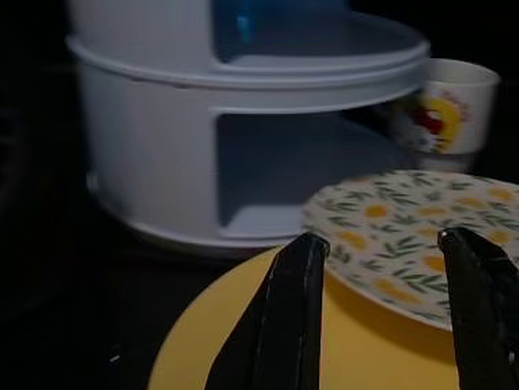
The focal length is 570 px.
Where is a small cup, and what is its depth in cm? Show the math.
Location: (441, 121)
Edges: (395, 104), (487, 124)
Apparent size = sqrt((487 - 395)^2 + (124 - 104)^2) = 94 px
True size: about 7.5 cm
Depth = focal length * true size / apparent size = 570 * 7.5 / 94 = 45.5 cm
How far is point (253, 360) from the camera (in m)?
0.073
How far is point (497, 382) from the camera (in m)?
0.077
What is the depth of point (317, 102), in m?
0.311
